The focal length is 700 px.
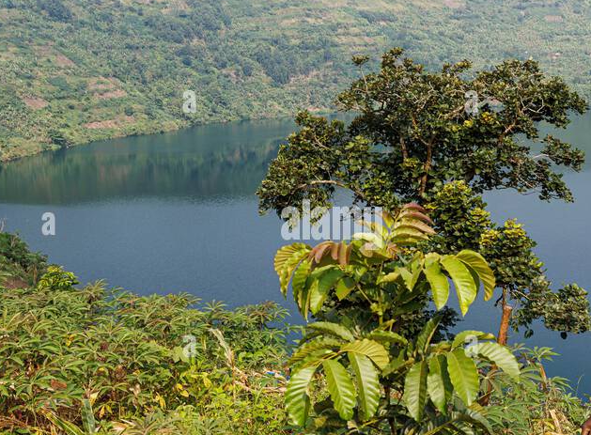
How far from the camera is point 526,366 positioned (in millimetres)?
4256

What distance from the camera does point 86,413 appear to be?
13.9 feet

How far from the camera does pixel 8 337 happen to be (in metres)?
4.82

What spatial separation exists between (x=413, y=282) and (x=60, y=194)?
5788cm

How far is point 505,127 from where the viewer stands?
41.8ft

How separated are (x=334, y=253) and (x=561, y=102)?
11400 mm

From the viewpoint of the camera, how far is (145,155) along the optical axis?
7631 cm

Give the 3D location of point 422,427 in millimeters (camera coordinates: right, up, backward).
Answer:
(467, -773, -2515)

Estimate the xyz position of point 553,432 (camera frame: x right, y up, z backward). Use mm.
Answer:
(1527, -1269, -3999)

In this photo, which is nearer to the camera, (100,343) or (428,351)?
(428,351)

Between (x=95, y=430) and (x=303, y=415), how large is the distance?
247cm

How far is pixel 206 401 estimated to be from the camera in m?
4.76

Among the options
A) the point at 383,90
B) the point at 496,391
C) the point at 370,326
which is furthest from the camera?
the point at 383,90

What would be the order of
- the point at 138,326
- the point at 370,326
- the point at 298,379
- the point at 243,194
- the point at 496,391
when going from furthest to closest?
1. the point at 243,194
2. the point at 138,326
3. the point at 496,391
4. the point at 370,326
5. the point at 298,379

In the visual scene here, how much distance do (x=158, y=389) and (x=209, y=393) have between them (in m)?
0.38

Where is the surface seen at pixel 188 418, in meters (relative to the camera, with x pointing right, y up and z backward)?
(-0.64, -1.20, -4.16)

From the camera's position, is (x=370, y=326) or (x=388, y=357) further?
(x=370, y=326)

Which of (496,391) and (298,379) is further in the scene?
(496,391)

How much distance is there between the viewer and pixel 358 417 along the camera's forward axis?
102 inches

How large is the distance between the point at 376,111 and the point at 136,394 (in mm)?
9672

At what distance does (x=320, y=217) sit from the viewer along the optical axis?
12.9 m

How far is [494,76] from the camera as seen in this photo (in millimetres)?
13037

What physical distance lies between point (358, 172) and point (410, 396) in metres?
10.9
